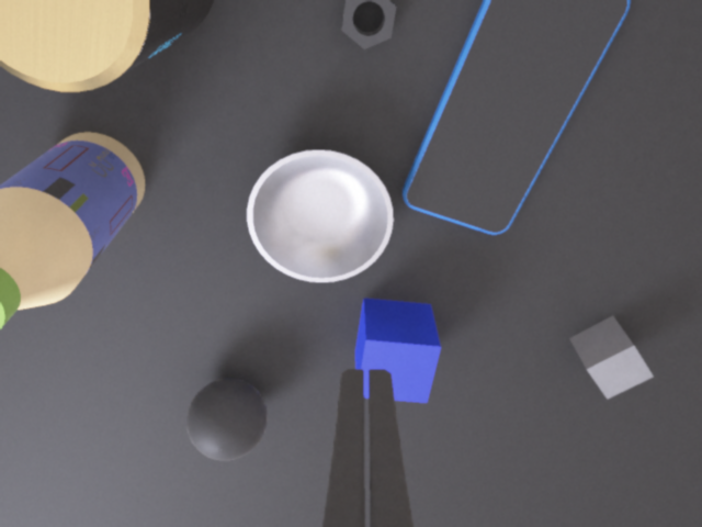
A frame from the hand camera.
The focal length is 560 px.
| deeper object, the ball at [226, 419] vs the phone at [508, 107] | ball |
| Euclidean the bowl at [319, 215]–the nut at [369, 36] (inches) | 4.3 |
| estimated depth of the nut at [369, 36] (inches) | 11.4 |
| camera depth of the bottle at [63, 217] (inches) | 10.0 |
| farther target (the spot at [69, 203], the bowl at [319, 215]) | bowl at [319, 215] |
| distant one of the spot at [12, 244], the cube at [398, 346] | cube at [398, 346] |
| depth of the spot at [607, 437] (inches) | 18.0 |
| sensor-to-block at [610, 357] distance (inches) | 14.7 |
